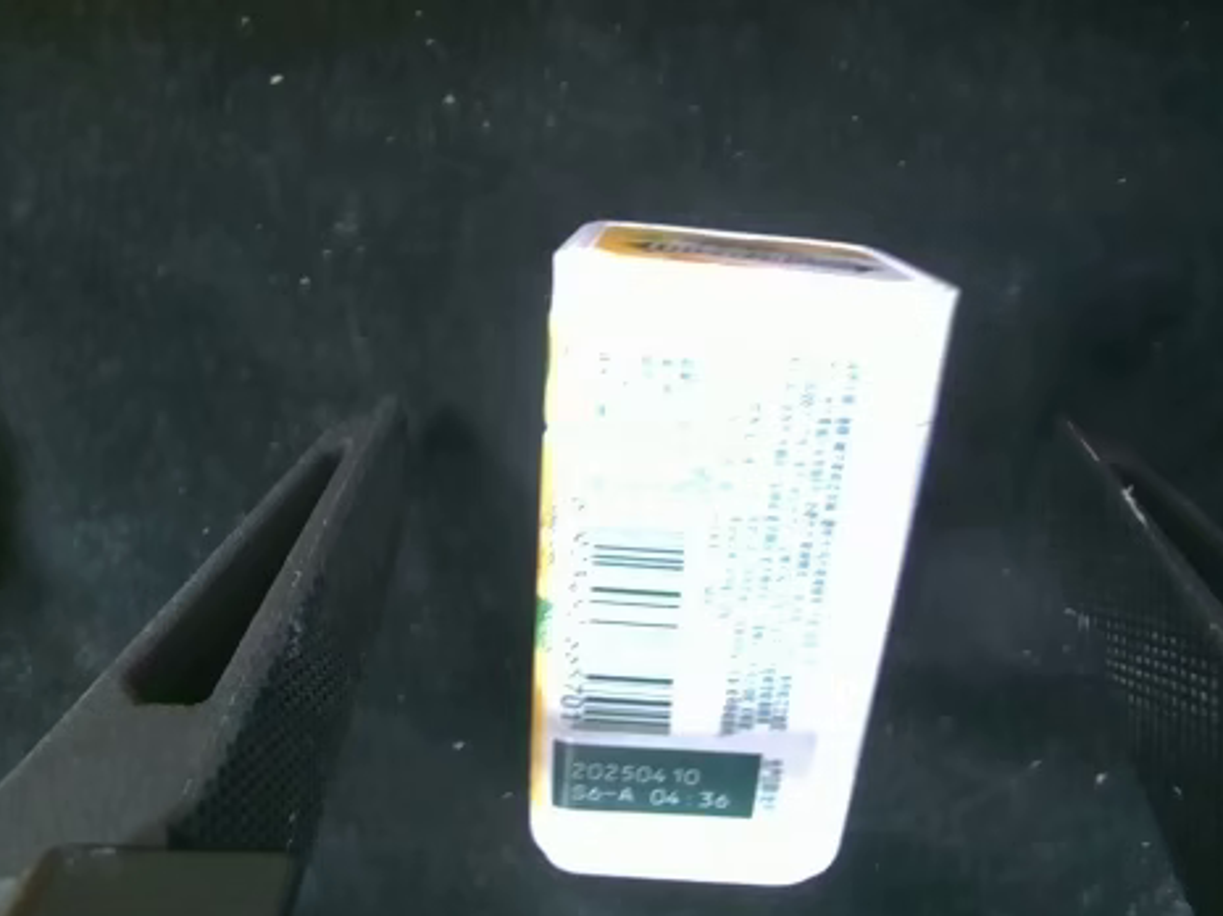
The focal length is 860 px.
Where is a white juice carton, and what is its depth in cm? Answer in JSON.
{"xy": [748, 346], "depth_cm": 8.3}
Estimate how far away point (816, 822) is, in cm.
10.5
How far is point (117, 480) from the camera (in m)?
0.130
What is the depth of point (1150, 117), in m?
0.111
